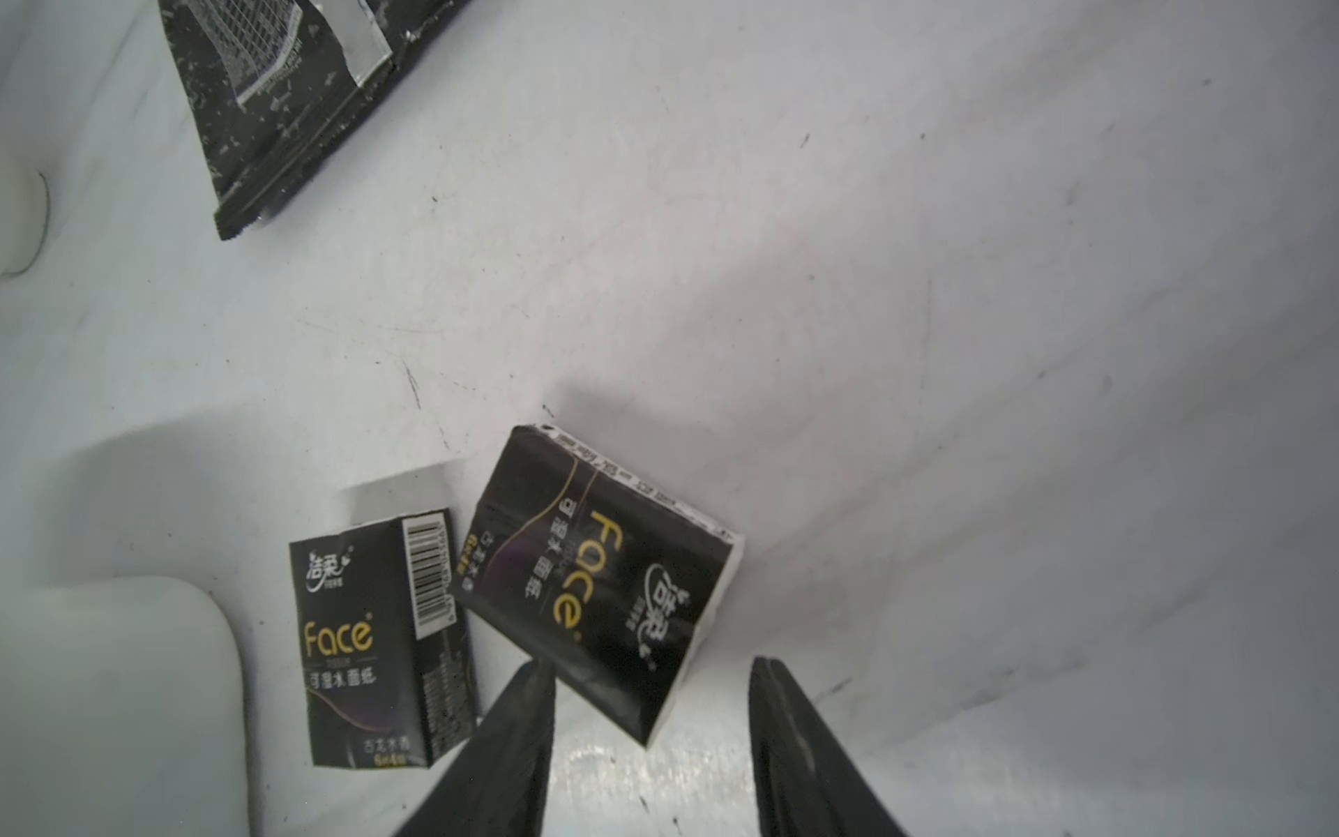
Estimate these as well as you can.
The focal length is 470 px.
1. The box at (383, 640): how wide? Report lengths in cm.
I'd put it at 4.7 cm.
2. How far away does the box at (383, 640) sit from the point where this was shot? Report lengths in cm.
Depth: 12.6 cm.
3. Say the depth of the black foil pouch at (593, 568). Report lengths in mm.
About 107 mm from the camera.
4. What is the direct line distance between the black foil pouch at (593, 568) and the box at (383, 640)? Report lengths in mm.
Close to 66 mm.
